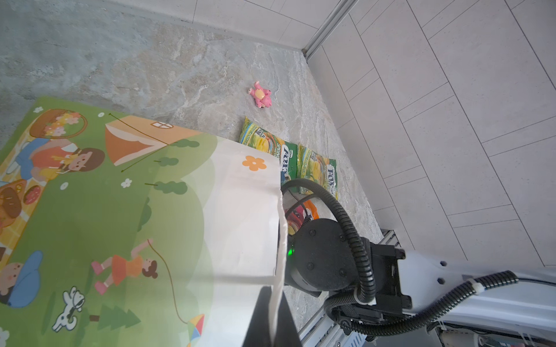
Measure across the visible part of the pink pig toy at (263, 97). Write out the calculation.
Actual span ≈ 5.8 cm
Edge pixels: (254, 89), (271, 105)
Apparent span = √((271 − 254)² + (105 − 89)²) = 23 px
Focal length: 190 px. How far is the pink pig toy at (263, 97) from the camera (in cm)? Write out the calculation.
Distance from the camera = focal length × actual span / apparent span = 190 × 5.8 / 23 = 47.9 cm
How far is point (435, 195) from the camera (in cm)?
59.1
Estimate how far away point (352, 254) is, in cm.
17.0
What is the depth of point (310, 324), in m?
0.406
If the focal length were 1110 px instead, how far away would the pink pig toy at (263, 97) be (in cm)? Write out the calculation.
Distance from the camera = focal length × actual span / apparent span = 1110 × 5.8 / 23 = 279.9 cm
